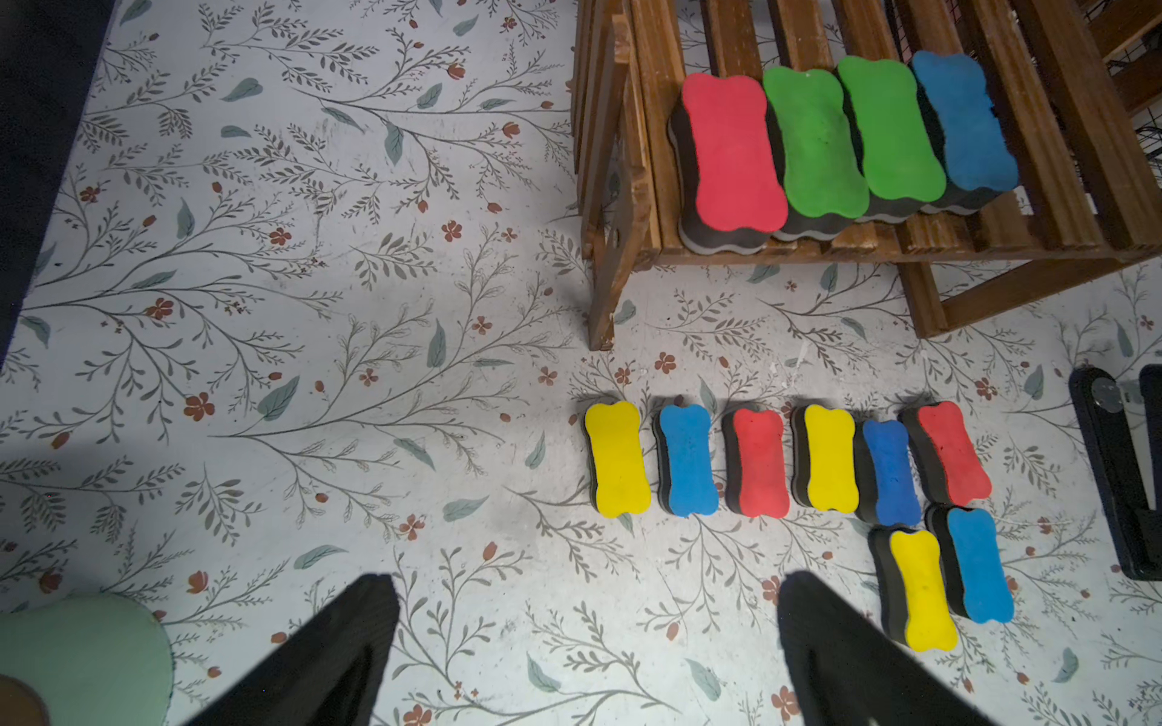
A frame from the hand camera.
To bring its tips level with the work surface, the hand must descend 7.7 in.
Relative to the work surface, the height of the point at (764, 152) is 6.7 in.
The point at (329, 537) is 0.0 in above the work surface.
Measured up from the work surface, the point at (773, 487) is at 0.7 in.
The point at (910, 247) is 5.7 in above the work surface.
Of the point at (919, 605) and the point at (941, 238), the point at (919, 605) is lower.
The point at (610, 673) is 0.0 in above the work surface.
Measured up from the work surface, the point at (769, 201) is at 6.6 in.
